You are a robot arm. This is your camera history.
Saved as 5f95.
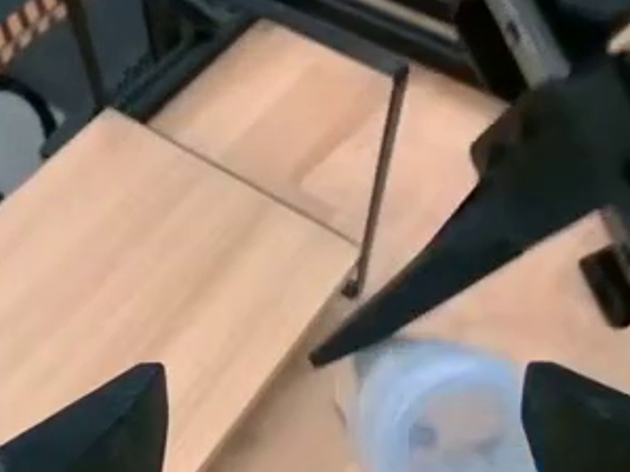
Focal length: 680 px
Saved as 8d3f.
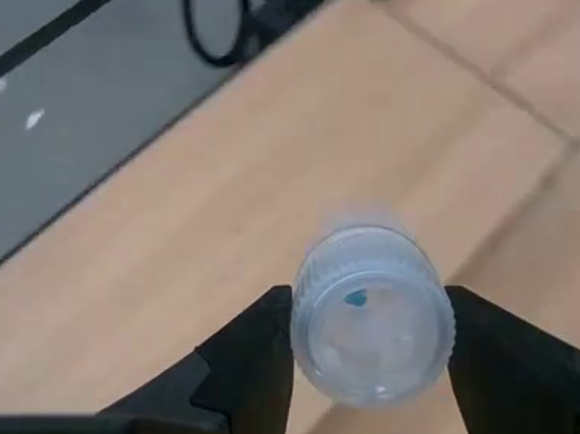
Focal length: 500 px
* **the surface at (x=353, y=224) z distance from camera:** 104 mm
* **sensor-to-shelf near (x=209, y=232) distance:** 301 mm
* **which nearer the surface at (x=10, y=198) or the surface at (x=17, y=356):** the surface at (x=17, y=356)
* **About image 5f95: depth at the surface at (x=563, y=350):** 409 mm
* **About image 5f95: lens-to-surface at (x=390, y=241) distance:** 447 mm
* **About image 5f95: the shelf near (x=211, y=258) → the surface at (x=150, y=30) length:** 263 mm
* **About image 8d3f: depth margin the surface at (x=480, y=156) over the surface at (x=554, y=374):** 243 mm
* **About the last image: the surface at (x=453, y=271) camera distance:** 281 mm
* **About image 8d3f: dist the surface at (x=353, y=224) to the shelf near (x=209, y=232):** 205 mm
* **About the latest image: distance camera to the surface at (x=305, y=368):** 90 mm
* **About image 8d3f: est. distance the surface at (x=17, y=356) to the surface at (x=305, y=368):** 247 mm
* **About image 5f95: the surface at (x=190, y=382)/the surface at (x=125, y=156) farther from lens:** the surface at (x=125, y=156)
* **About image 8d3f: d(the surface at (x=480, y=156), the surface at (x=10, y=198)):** 1320 mm
